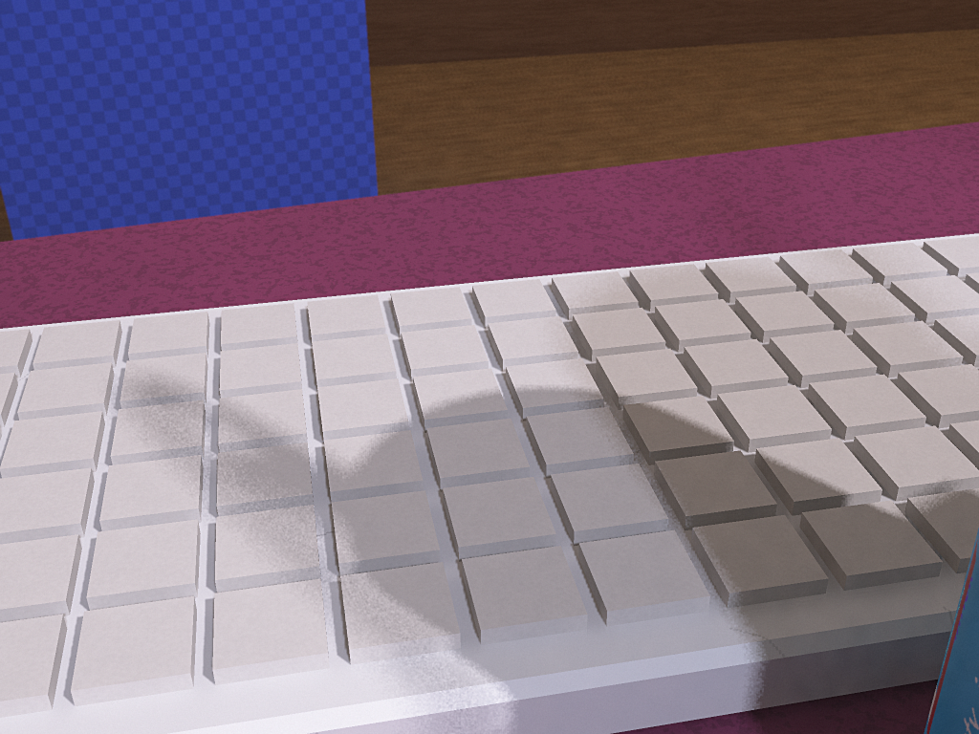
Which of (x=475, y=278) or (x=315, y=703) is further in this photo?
(x=475, y=278)

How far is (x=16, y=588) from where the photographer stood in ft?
0.56

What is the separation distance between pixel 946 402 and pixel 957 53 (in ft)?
11.68

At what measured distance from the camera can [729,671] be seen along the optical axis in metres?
0.16

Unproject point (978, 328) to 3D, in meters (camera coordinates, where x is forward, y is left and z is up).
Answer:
(0.238, -0.104, 0.008)

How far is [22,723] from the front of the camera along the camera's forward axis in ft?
0.50

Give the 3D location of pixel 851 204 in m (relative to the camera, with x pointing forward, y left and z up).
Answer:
(0.342, -0.111, 0.050)

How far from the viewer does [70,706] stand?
6.05 inches

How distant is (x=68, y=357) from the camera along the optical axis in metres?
0.23

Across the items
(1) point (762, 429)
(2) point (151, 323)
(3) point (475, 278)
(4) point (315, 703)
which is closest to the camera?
(4) point (315, 703)

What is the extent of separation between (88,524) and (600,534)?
86mm

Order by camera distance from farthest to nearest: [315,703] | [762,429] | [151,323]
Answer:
[151,323], [762,429], [315,703]

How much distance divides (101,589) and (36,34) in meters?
1.87

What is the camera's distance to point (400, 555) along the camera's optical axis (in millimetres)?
176

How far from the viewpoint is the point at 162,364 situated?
0.23 m

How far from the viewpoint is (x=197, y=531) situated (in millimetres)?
182

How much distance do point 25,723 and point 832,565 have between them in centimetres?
12.0

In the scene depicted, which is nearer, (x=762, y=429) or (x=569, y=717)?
(x=569, y=717)

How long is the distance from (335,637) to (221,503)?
37mm

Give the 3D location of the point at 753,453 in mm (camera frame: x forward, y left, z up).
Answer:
(204, -48, -16)

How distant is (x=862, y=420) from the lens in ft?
0.68

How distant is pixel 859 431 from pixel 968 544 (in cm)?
3.5

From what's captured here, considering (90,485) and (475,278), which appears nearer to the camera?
(90,485)
